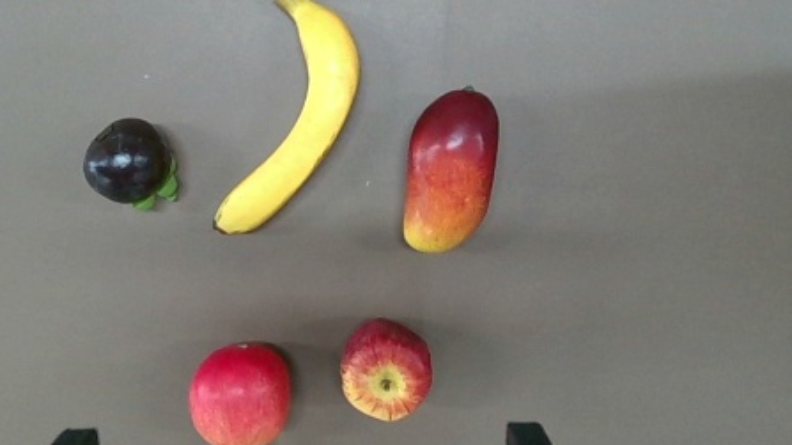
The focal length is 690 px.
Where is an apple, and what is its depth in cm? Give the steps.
Position in the image: (387, 369)
Endpoints: (386, 320), (386, 421)
Size in the image = 421 - 320 = 101 px
Actual size ≈ 7.2 cm
Depth = focal length * actual size / size in the image = 690 * 7.2 / 101 = 49.2 cm
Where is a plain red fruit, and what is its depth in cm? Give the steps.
Position in the image: (241, 396)
Endpoints: (188, 398), (291, 398)
Size in the image = 291 - 188 = 103 px
Actual size ≈ 7.6 cm
Depth = focal length * actual size / size in the image = 690 * 7.6 / 103 = 50.9 cm
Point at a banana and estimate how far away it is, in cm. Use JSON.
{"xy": [326, 109], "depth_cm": 49.3}
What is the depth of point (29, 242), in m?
0.552
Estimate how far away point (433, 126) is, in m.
0.482
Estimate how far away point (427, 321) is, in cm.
55.0
